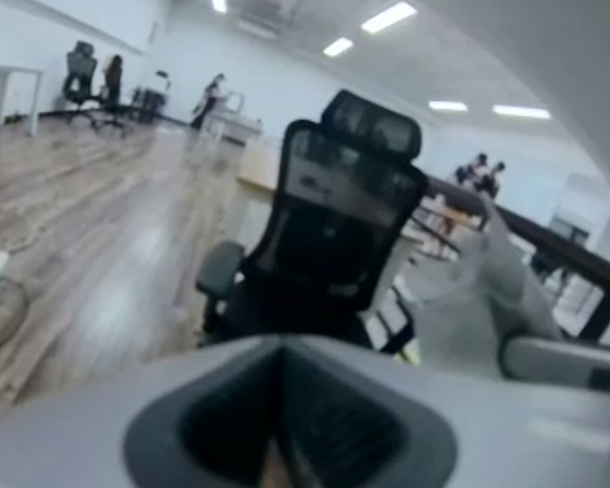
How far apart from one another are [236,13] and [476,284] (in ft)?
22.465

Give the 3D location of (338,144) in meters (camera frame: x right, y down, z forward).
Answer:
(0.111, -0.319, 0.855)

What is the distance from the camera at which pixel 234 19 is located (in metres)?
4.636

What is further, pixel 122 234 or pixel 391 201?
pixel 122 234

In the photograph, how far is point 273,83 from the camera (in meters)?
5.317

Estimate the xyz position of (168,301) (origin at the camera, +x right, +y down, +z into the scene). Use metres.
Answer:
(-0.653, 0.293, 1.255)

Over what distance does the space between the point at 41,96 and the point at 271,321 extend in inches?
161.48

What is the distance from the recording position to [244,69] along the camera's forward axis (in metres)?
5.095

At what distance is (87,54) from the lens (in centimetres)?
252.0

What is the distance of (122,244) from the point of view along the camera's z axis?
56.86 inches

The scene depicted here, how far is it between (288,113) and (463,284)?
6.159 metres

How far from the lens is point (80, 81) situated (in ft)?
8.854

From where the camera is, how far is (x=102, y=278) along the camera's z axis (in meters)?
1.157

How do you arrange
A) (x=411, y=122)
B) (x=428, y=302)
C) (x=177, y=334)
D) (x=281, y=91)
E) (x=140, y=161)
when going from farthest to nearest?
(x=281, y=91) → (x=140, y=161) → (x=177, y=334) → (x=411, y=122) → (x=428, y=302)

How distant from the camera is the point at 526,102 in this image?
3980 millimetres

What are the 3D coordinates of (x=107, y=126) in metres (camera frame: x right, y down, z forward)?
(-3.085, -1.781, 3.446)

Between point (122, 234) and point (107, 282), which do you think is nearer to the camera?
point (107, 282)

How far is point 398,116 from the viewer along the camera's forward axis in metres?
0.851

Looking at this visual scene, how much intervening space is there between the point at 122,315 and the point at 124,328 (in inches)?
2.83

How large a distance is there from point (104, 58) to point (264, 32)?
10.939ft

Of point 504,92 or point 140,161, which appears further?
point 504,92

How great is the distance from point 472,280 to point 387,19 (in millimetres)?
4311

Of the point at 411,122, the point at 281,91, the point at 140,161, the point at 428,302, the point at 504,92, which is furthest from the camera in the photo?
the point at 281,91
